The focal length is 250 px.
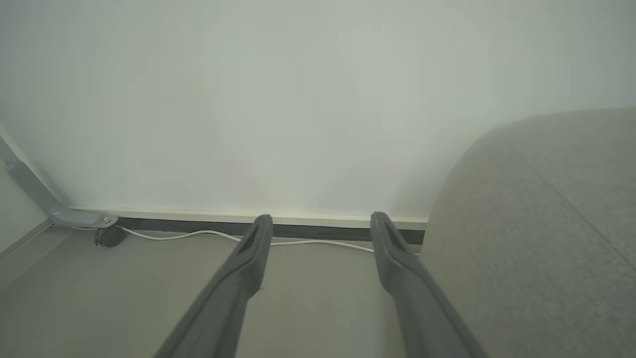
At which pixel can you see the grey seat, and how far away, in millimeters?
[536, 224], 161 millimeters

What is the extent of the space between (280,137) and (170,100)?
0.719 ft

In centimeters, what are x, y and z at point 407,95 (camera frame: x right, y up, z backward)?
(14.7, 16.6, -39.4)

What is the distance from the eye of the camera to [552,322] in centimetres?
12.9

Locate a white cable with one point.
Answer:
(198,232)

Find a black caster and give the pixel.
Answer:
[109, 237]

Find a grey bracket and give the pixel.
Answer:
(30, 194)

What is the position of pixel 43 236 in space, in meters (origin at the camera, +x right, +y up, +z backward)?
(-0.776, -0.110, -0.664)

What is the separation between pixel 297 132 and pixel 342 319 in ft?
1.187

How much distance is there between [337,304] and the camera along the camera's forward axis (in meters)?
0.478

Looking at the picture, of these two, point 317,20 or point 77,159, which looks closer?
point 317,20

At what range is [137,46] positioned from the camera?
0.410 metres

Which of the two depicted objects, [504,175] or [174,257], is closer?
[504,175]

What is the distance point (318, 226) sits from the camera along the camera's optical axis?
23.73 inches

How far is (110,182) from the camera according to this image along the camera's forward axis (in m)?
0.628

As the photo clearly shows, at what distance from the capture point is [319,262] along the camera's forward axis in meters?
0.563

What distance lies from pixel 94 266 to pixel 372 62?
0.798 meters

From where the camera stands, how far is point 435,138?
0.432m

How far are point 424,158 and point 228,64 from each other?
0.382m

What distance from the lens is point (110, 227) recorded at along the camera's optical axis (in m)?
0.652
